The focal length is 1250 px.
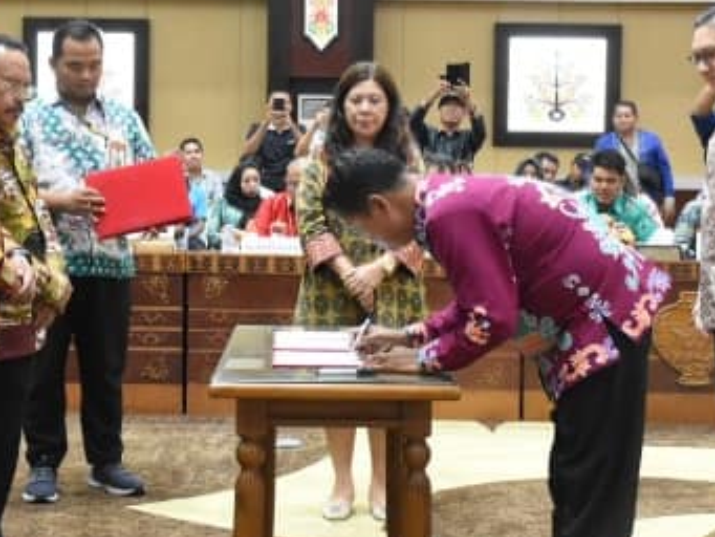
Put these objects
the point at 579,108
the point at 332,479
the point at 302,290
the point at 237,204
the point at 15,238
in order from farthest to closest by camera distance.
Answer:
the point at 579,108
the point at 237,204
the point at 332,479
the point at 302,290
the point at 15,238

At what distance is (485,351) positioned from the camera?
243 cm

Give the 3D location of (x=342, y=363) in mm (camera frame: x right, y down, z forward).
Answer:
(-31, 201, 2641)

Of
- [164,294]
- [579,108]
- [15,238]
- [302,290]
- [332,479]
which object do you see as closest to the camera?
[15,238]

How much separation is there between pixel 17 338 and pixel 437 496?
1683mm

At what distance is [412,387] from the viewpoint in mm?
2431

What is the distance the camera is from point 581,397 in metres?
2.51

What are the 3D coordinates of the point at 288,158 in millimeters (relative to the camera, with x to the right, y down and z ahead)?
(-464, -739, 8336)

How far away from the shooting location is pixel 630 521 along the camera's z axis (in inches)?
101

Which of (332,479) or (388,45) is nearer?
(332,479)

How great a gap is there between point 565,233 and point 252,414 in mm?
722

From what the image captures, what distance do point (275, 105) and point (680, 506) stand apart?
16.0 feet

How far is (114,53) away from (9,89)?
866 cm

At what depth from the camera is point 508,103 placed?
11426mm

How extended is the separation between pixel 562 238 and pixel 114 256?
1.81 m

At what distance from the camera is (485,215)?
94.0 inches

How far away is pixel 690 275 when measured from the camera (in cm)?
514

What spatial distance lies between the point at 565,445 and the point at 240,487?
2.20 ft

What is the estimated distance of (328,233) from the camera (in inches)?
138

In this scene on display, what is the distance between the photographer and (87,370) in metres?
3.97

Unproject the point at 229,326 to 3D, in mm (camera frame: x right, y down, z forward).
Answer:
(-537, 241, 5252)

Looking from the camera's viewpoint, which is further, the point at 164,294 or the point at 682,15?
the point at 682,15

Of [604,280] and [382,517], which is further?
[382,517]
